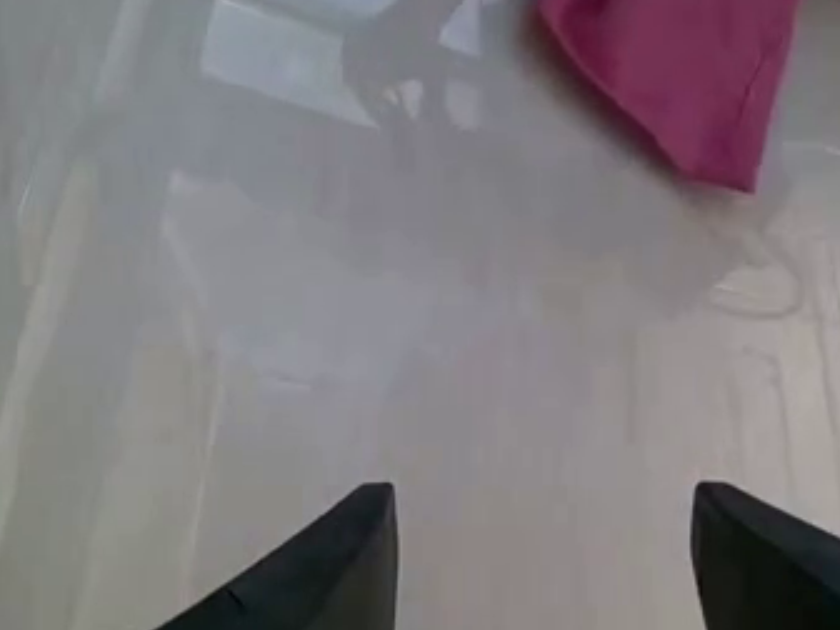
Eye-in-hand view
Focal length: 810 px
Q1. Depth reading at the magenta towel at column 678, row 38? (in inches)
A1. approx. 11.9in

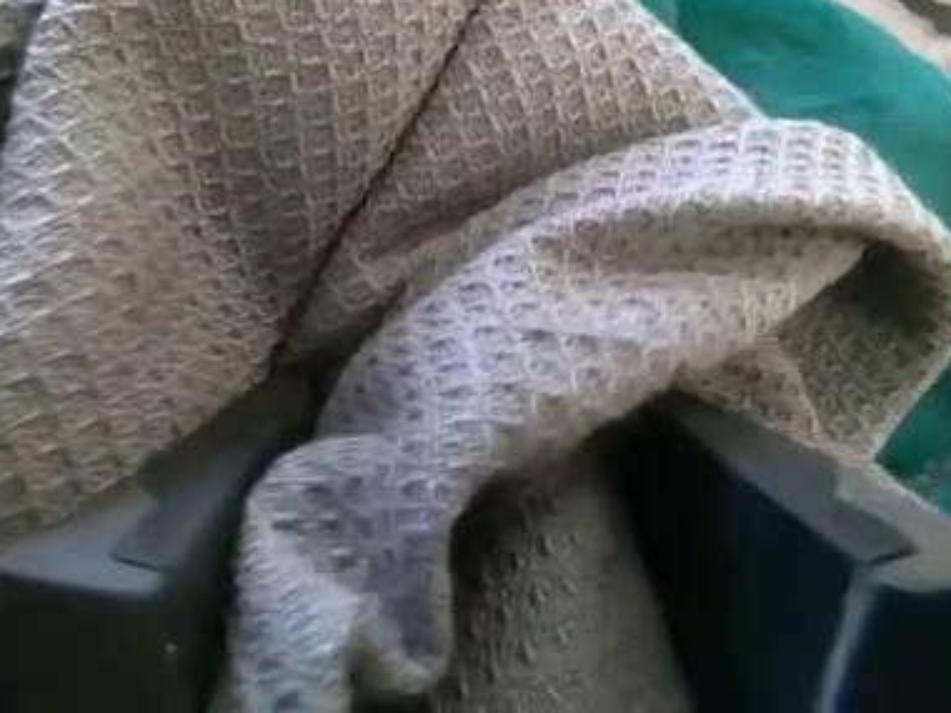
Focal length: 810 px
Q2. Depth reading at the grey-brown waffle towel at column 331, row 188? (in inches)
A2. approx. 3.9in

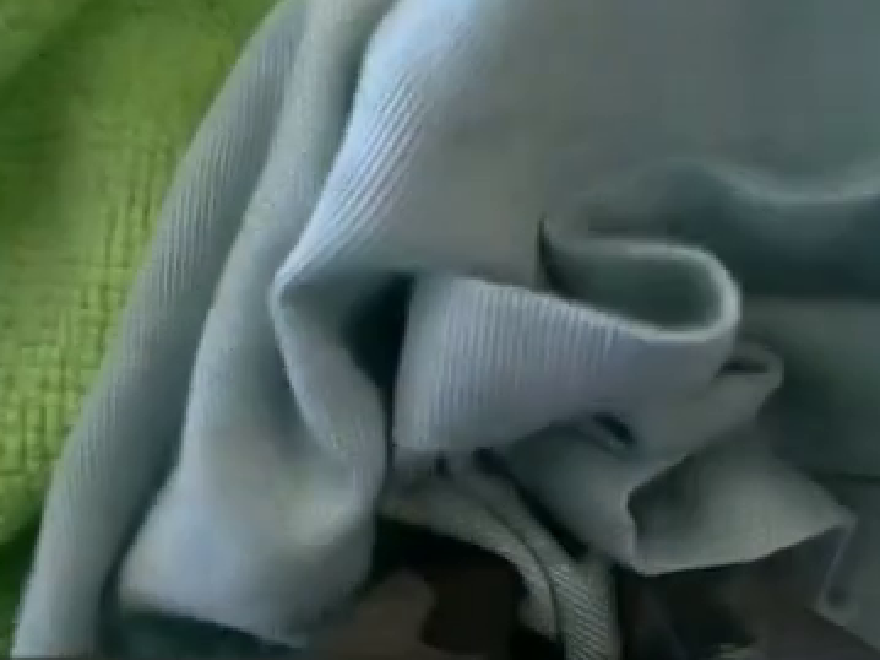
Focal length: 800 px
Q3. Depth reading at the mint towel at column 716, row 236? (in inches)
A3. approx. 3.6in

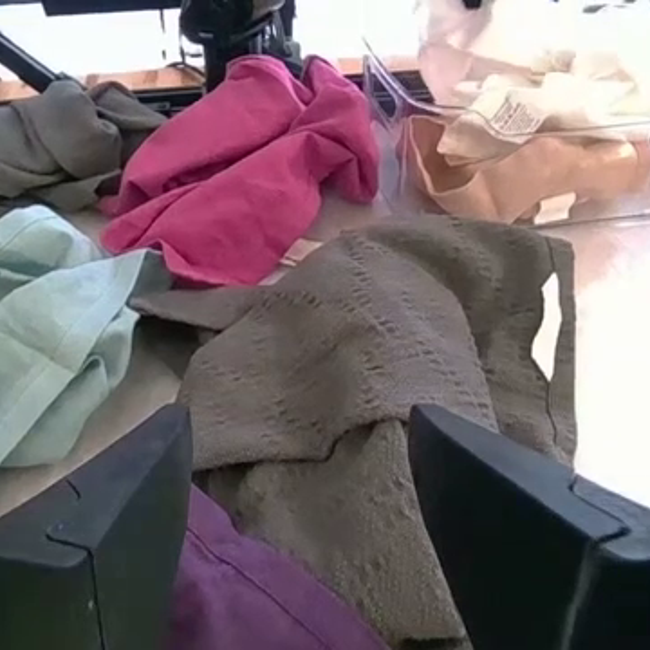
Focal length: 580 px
Q4. Depth reading at the pale pink towel at column 513, row 181? (in inches)
A4. approx. 17.4in

